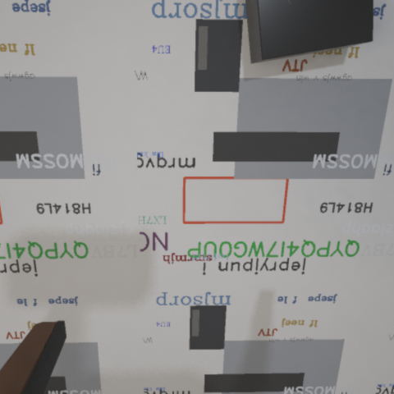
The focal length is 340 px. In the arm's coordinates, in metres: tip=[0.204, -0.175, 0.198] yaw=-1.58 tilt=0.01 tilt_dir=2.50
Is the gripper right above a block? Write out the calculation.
Block: pixel (306, 26)
Spot straight below the gripper: (202, 208)
Offset right in the picture: about 0.045 m
Offset up in the picture: about 0.096 m
Picture right, in the arm's axes = (cos(yaw), sin(yaw)) = (cos(-1.58), sin(-1.58)) = (-0.009, -1.000)
Picture up, in the arm's axes = (-sin(yaw), cos(yaw)) = (1.000, -0.009)
Move = offset right * picture right + offset up * picture up = 0.045 * (-0.009, -1.000) + 0.096 * (1.000, -0.009) = (0.096, -0.046) m
New position = tip + move = (0.204, -0.175) + (0.096, -0.046) = (0.300, -0.221) m
Distance to move = sqrt(0.096^2 + (-0.046)^2) = 0.106 m
Lined up (within 0.02 m)? 0.106 >= 0.02, so no
